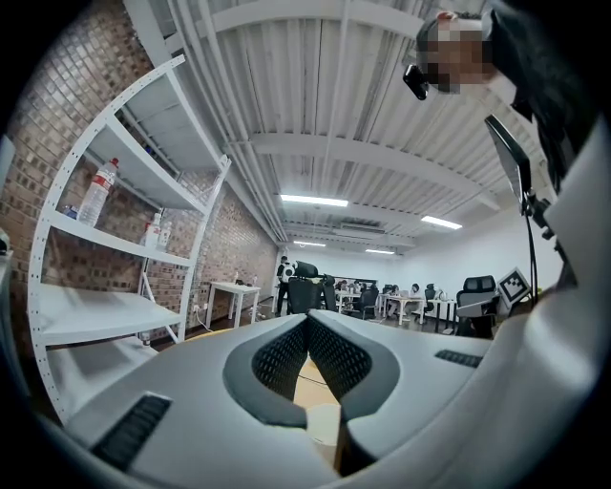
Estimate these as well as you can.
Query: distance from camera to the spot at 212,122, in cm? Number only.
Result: 129.4
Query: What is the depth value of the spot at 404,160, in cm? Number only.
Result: 163.7
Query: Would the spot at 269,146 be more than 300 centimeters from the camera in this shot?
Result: no
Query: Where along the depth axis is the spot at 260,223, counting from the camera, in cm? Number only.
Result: 354.4
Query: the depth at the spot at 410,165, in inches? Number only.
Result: 64.5
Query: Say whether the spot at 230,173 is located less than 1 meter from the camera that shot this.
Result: no
